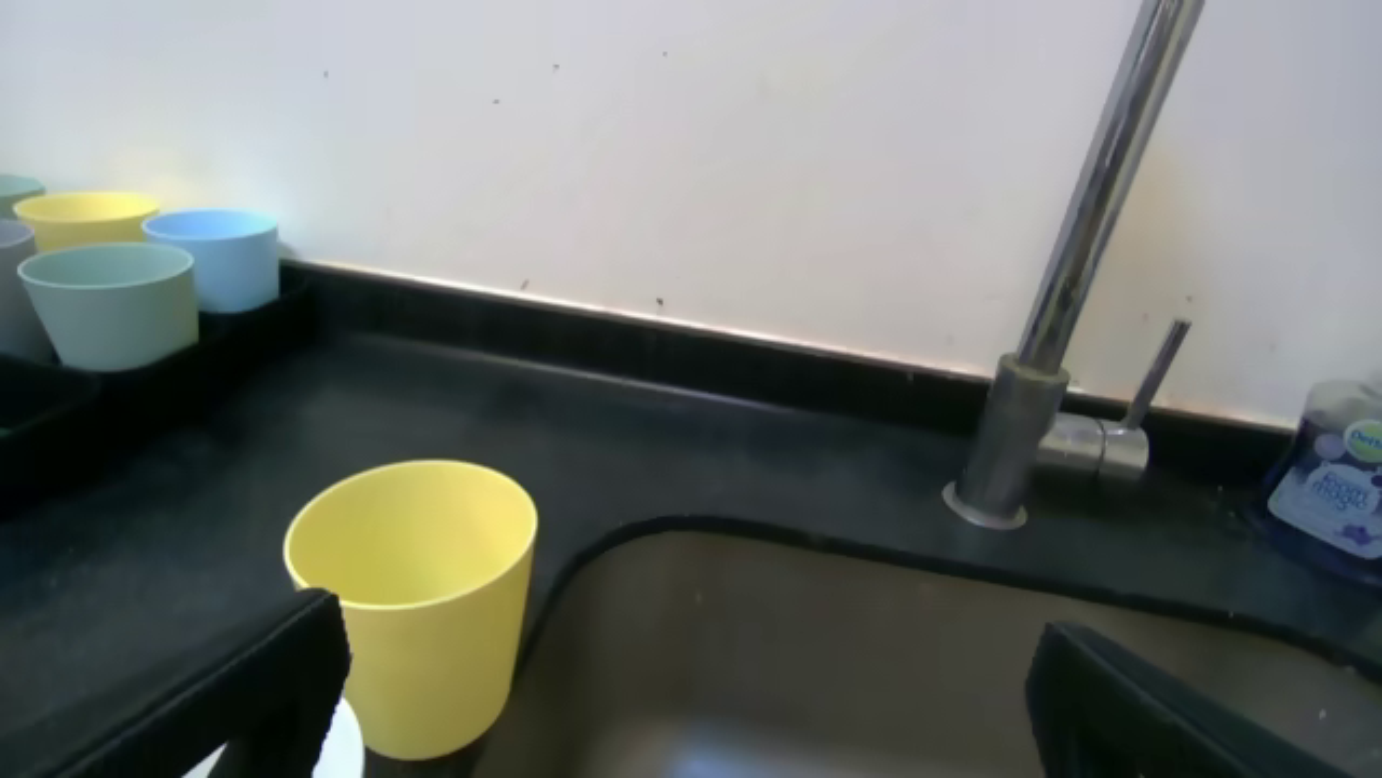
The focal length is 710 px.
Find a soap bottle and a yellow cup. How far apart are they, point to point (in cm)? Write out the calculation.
Soap bottle: at (1318, 506), depth ≈ 40.0 cm
Yellow cup: at (415, 537), depth ≈ 26.5 cm
Gap in the image plane ≈ 46.2 cm
Depth gap = 40.0 - 26.5 = 13.5 cm
Total distance = √(gap in the image plane² + depth gap²) = √(46.2² + 13.5²) = 48.1 cm
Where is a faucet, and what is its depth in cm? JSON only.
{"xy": [1033, 435], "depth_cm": 37.6}
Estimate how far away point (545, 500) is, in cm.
38.1
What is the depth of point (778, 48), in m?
0.421
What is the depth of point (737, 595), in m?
0.381
